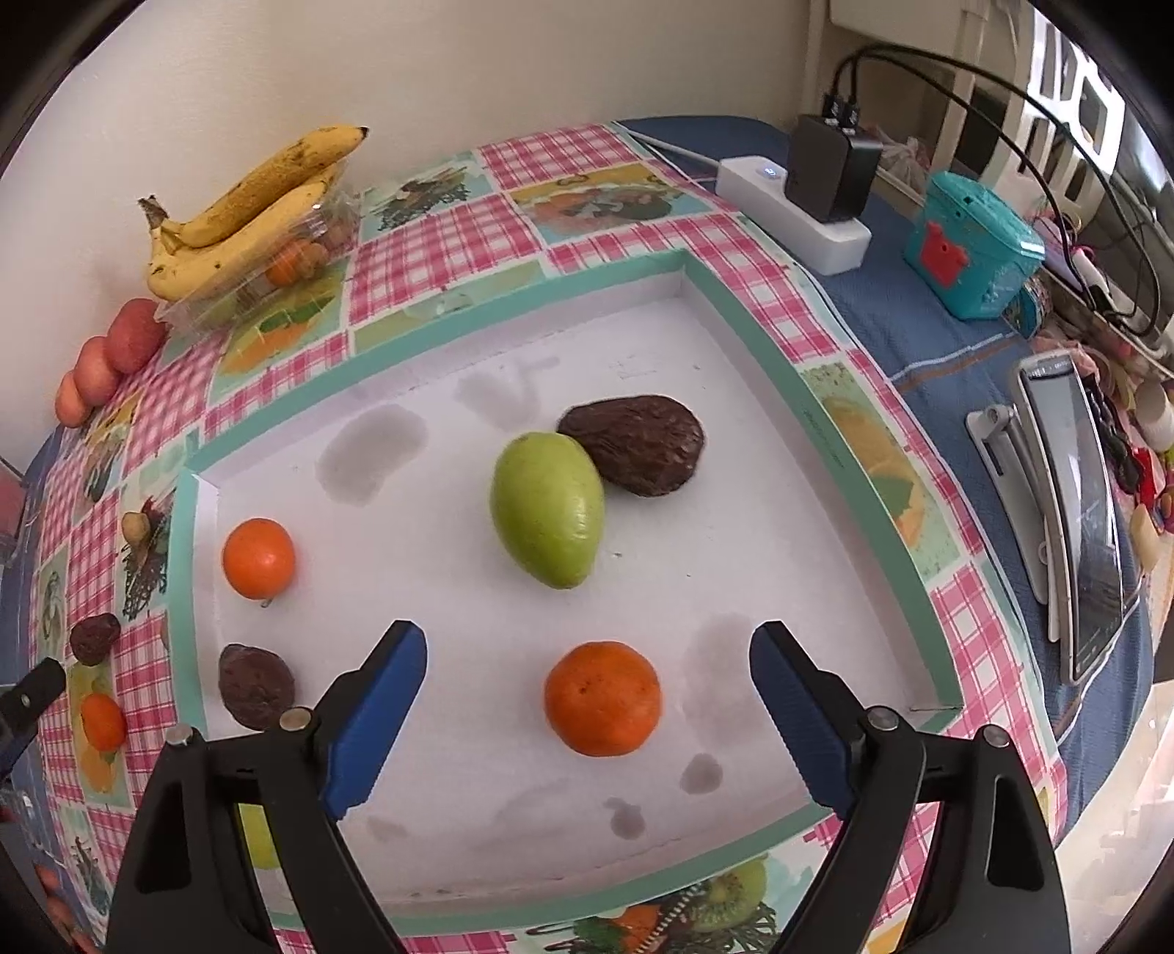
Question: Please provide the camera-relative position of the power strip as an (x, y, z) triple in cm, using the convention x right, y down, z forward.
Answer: 11.1, -21.2, 22.7

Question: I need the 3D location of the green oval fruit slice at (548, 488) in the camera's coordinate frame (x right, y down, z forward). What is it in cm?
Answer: -1.1, -0.5, 13.6

